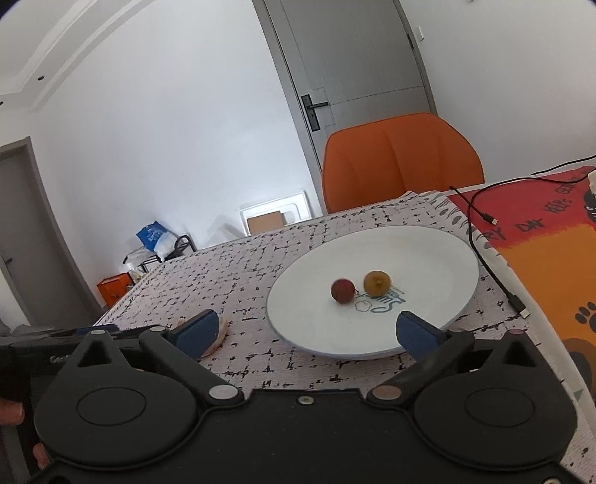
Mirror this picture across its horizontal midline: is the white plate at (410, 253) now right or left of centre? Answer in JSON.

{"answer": "right"}

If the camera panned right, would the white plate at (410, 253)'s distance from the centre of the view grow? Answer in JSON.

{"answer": "no"}

